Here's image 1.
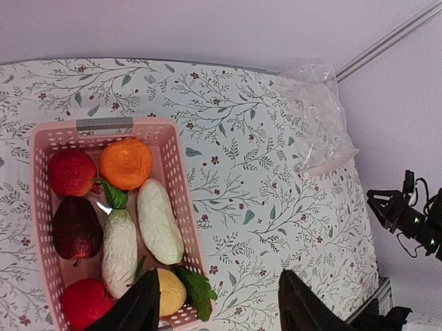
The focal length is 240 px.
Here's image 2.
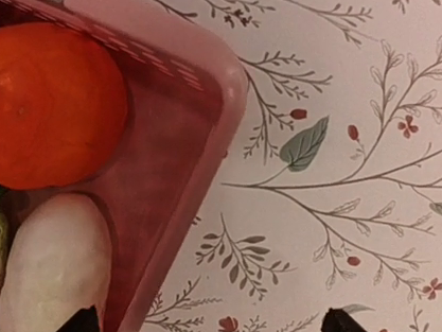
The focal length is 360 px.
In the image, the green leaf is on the right.
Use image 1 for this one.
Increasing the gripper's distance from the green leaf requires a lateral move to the right.
